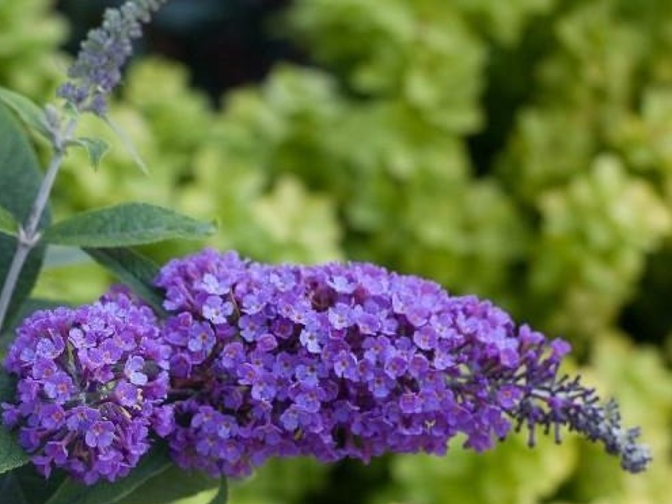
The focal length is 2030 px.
Question: Could you tell me the width of the cluster of tiny blossoms at pixel (288, 370)? In cm, please.
Answer: 4.6 cm

Question: Work out how long the cluster of tiny blossoms at pixel (288, 370) is. In cm, please.
Answer: 15.7 cm

